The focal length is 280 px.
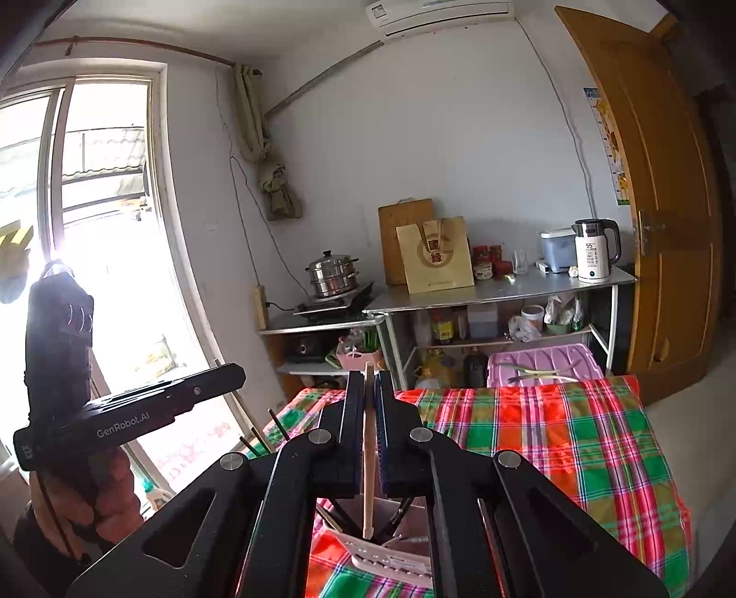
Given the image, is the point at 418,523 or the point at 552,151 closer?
the point at 418,523

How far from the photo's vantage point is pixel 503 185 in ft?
4.056

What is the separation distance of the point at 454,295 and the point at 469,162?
2.393ft

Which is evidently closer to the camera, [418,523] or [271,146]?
[418,523]

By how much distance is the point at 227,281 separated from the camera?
1.332 m

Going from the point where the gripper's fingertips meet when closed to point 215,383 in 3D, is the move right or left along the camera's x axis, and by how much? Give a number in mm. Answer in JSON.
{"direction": "left", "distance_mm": 98}

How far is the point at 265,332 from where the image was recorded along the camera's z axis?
1472 mm

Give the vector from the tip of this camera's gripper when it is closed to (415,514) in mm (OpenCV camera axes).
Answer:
(46, 159, 86)

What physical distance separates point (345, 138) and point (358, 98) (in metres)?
0.275

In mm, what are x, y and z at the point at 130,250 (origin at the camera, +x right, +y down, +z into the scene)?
(-2606, -651, 2275)

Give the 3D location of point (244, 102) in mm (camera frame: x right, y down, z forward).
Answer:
(-733, -1251, 1260)

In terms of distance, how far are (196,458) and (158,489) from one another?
0.659 m

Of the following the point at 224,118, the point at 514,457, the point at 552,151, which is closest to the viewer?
the point at 514,457

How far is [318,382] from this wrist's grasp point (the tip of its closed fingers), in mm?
1647

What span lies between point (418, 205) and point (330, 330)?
2.723ft

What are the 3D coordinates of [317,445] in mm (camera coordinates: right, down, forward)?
(-14, 39, 74)

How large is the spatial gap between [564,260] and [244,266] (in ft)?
5.266

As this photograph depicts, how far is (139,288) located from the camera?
2440 millimetres

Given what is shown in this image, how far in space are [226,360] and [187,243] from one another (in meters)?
0.618

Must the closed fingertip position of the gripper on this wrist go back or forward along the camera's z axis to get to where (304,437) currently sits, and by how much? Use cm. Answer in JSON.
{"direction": "back", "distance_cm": 5.2}

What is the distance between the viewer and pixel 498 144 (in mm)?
1166

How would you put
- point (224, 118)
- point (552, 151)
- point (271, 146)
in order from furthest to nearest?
point (271, 146) → point (224, 118) → point (552, 151)

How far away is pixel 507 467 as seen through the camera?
0.199 feet

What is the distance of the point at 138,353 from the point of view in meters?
2.827

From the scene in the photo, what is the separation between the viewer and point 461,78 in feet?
3.577

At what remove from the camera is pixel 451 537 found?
0.139ft

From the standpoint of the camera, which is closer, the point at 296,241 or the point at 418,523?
the point at 418,523
